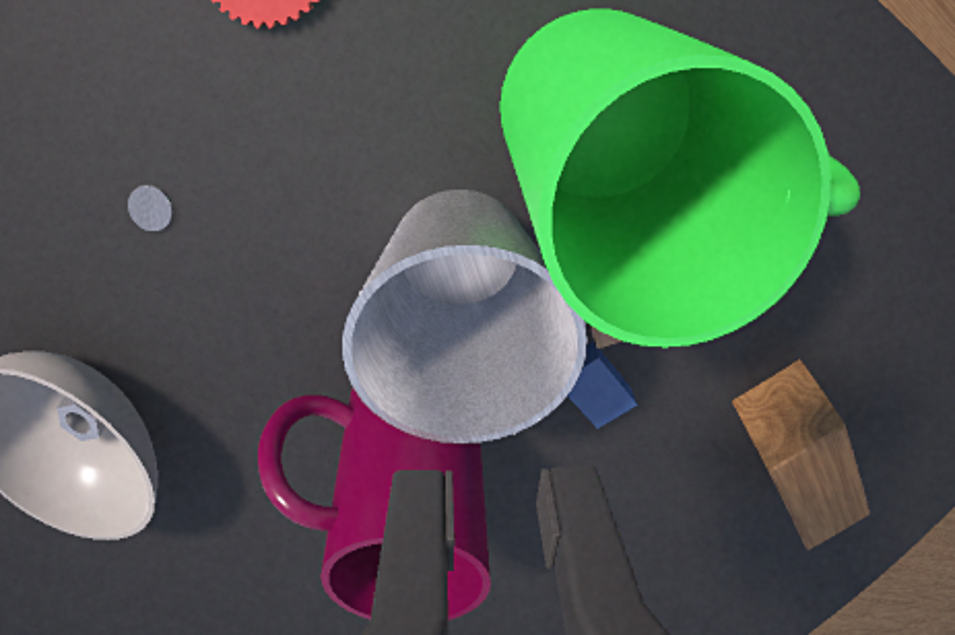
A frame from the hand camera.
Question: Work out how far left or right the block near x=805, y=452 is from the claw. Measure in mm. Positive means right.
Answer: 169

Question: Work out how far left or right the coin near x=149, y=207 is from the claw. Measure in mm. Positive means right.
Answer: -138

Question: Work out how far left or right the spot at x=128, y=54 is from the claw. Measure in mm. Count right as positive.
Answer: -136

